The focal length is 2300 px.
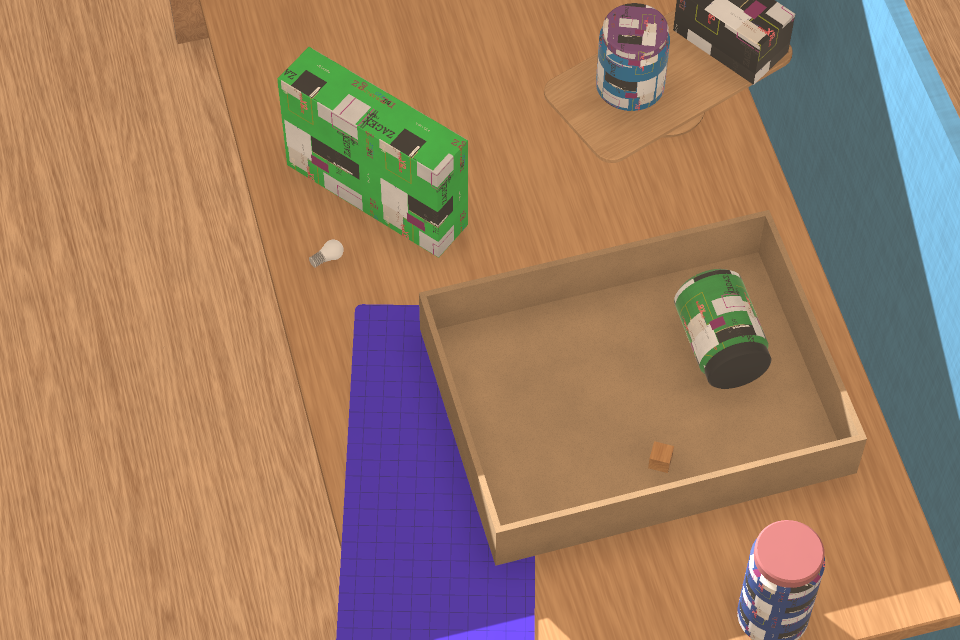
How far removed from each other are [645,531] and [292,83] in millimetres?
622

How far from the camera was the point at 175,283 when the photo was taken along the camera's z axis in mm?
3288

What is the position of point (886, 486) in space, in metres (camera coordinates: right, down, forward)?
(0.431, 0.177, 2.440)

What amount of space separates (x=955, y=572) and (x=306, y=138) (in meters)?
0.87

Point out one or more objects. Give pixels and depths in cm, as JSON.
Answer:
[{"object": "jar", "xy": [781, 581], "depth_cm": 221.5}]

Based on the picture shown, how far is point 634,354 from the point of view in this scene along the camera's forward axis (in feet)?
8.26

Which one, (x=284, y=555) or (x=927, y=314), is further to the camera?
(x=284, y=555)

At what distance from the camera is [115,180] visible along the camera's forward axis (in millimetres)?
3383

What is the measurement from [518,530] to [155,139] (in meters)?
1.30

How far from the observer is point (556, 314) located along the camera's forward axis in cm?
254.6

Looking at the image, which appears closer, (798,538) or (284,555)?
(798,538)

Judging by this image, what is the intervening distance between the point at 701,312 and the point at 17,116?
1.38 metres

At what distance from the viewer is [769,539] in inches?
88.05

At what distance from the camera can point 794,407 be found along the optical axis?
2.48 metres

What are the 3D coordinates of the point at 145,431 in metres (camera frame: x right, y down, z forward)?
(-0.460, 0.153, 3.159)

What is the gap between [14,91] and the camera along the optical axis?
3.47 m

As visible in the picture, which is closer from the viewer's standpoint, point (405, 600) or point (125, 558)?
point (405, 600)

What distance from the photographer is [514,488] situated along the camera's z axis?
7.973ft
